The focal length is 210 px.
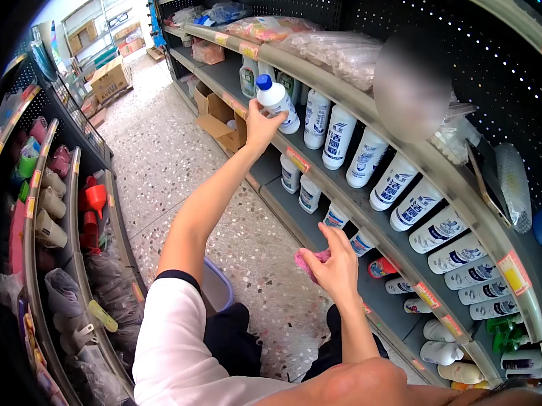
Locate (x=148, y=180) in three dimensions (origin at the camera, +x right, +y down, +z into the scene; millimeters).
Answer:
(-773, -141, 1137)

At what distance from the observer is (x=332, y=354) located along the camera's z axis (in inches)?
14.30

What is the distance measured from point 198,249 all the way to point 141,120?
5.720 feet

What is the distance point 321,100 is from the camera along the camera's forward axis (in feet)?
1.452

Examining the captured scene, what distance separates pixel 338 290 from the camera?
29.5cm

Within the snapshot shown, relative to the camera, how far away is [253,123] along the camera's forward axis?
1.402ft

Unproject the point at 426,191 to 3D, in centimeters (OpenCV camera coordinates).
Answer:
(29.2, -2.3, 31.3)

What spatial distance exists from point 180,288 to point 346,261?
0.242 metres

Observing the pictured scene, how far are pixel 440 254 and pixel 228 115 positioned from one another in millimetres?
982

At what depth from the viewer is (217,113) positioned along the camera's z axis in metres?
0.913

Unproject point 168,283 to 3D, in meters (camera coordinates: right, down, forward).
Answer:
(-0.125, 0.094, 0.214)

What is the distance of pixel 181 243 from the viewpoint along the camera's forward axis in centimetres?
30.0

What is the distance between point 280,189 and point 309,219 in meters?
0.185

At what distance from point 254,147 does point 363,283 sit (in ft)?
2.086

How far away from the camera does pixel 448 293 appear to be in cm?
36.7

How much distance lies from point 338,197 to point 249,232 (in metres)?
0.547

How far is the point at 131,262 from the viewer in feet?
2.718

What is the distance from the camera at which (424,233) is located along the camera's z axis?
1.246 ft
